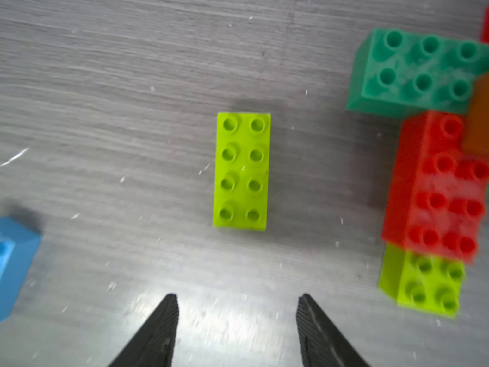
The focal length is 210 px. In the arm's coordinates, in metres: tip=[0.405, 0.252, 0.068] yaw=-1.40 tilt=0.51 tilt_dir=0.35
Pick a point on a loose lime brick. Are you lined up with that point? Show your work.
Loose lime brick: at (242, 170)
Where the gripper would land: (250, 264)
Offset right in the image ≈ -0.004 m
Offset up in the image ≈ 0.059 m
Image right, in the arm's axes = (cos(yaw), sin(yaw)) = (cos(-1.40), sin(-1.40)) = (0.170, -0.985)
Image up, in the arm's axes = (-sin(yaw), cos(yaw)) = (0.985, 0.170)
Move = offset right × image right + offset up × image up = -0.004 × (0.170, -0.985) + 0.059 × (0.985, 0.170) = (0.057, 0.014) m
Goal = tip + move = (0.405, 0.252) + (0.057, 0.014) = (0.462, 0.266) m
Distance to move = √(0.057² + 0.014²) = 0.059 m
Lined up (within 0.02 m)? 0.059 ≥ 0.02, so no
